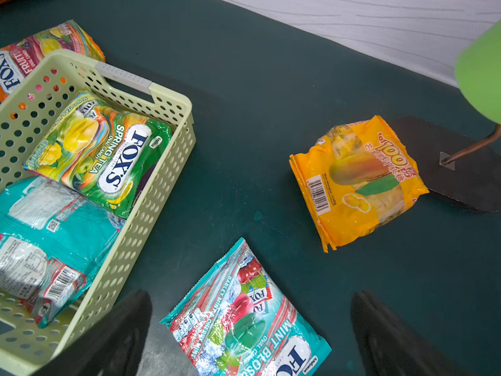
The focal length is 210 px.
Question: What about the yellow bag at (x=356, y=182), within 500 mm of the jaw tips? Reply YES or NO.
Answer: YES

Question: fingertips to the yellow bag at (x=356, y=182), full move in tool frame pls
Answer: 150 mm to the right, 42 mm down, 204 mm forward

